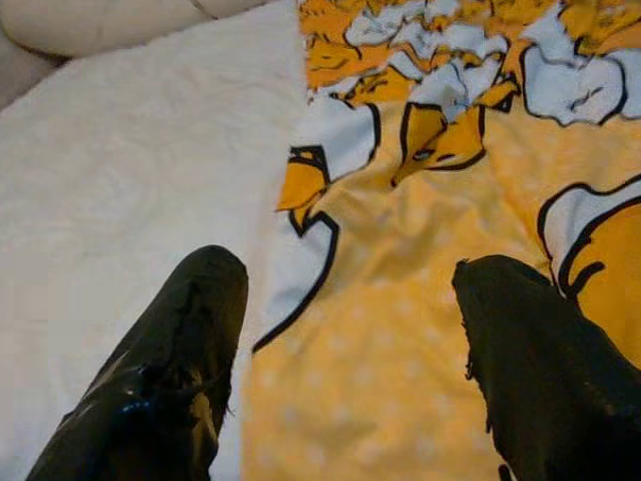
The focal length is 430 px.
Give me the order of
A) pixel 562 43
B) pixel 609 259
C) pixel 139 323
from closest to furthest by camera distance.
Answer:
pixel 139 323
pixel 609 259
pixel 562 43

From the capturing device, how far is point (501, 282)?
8.9 centimetres

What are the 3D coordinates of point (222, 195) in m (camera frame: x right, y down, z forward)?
(-0.108, -0.049, 0.475)

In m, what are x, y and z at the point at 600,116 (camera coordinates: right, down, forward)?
(0.248, -0.110, 0.382)

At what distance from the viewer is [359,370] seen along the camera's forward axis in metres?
0.275

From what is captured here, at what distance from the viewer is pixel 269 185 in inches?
18.37

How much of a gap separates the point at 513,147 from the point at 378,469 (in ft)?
0.905

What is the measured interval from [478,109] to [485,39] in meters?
0.223

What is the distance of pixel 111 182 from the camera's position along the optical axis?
56.7cm

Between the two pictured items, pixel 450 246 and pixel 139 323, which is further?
pixel 450 246

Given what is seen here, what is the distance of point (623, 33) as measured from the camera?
1.574 feet

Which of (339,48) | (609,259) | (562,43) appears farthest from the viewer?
(339,48)

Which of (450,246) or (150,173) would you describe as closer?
(450,246)

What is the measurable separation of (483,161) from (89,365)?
35.8 cm

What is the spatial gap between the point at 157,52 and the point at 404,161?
2.888 feet

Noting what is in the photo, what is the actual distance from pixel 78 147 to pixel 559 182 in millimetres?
691

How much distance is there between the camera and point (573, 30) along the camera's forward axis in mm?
503

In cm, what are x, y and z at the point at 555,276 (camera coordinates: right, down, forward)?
(14.3, 2.2, 26.4)

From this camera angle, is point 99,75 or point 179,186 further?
point 99,75

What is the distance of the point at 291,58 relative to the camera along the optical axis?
740 mm

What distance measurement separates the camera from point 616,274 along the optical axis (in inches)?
10.29

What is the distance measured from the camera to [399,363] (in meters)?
0.273

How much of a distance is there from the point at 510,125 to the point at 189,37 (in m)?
0.893
